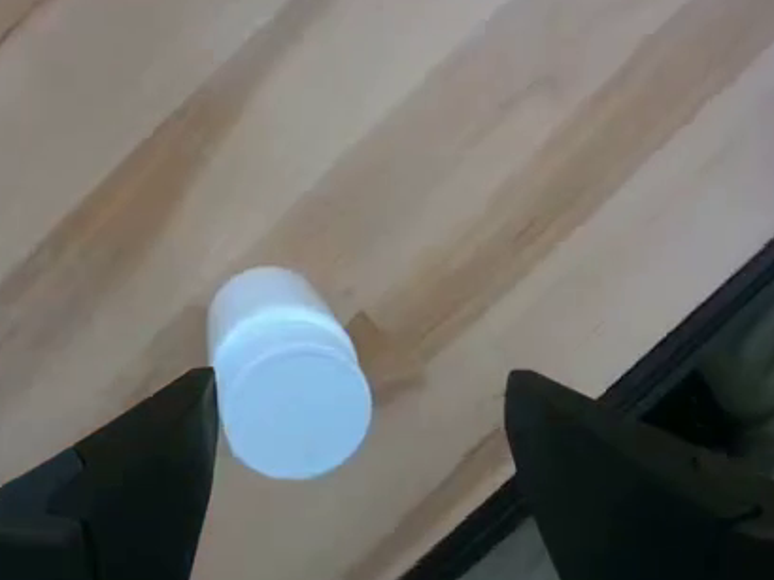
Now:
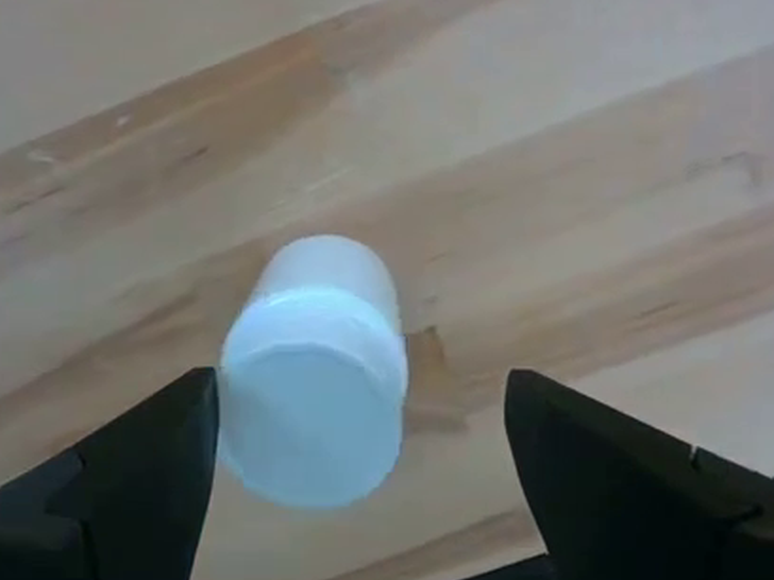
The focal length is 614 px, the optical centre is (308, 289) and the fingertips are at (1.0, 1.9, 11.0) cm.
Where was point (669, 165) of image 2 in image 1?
[486, 110]
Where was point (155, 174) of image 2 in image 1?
[90, 283]
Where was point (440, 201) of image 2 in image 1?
[321, 211]
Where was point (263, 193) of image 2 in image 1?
[181, 262]
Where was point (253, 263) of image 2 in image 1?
[197, 319]
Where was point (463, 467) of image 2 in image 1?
[431, 413]
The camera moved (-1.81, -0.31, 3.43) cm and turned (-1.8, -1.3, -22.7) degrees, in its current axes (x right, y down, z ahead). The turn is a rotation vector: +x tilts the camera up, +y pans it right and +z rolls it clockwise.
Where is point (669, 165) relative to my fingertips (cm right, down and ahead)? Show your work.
Match in image 1: (486, 110)
Lens distortion: small
Without the rotation = (486, 110) rotated by (1.8, 1.3, 22.7) degrees = (562, 175)
Disparity in x = 562 - 669 = -107 px
Pixels from centre = 562 - 308 = 254 px
Depth = (focal length * move right - pixels from centre * move ahead) / disparity = (614 * (-1.81) - 254 * 3.43) / (-107) = (-1111.34 - 871.22) / (-107) = -1982.56 / (-107) = 18.5 cm
Right of the camera = (x - centre x) * depth / focal length = (669 - 308) * 18.5 / 614 = 10.9 cm
Down from the camera = (y - centre y) * depth / focal length = (165 - 289) * 18.5 / 614 = -3.7 cm
From the fingertips = (right, down, depth) - fingertips = (10.9, -3.7, 18.5) - (1.0, 1.9, 11.0) = (9.9, -5.6, 7.5) cm
Between the fingers? no
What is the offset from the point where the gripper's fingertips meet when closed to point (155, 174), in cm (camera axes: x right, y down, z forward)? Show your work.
Match in image 1: (90, 283)
Lens distortion: small
Without the rotation = (90, 283) rotated by (1.8, 1.3, 22.7) degrees = (127, 184)
Disparity in x = 127 - 155 = -28 px
Pixels from centre = 127 - 308 = -181 px
Depth = (focal length * move right - pixels from centre * move ahead) / disparity = (614 * (-1.81) - (-181) * 3.43) / (-28) = (-1111.34 - (-620.83)) / (-28) = -490.51 / (-28) = 17.5 cm
Right of the camera = (x - centre x) * depth / focal length = (155 - 308) * 17.5 / 614 = -4.4 cm
Down from the camera = (y - centre y) * depth / focal length = (174 - 289) * 17.5 / 614 = -3.3 cm
From the fingertips = (right, down, depth) - fingertips = (-4.4, -3.3, 17.5) - (1.0, 1.9, 11.0) = (-5.4, -5.2, 6.5) cm
Between the fingers? no
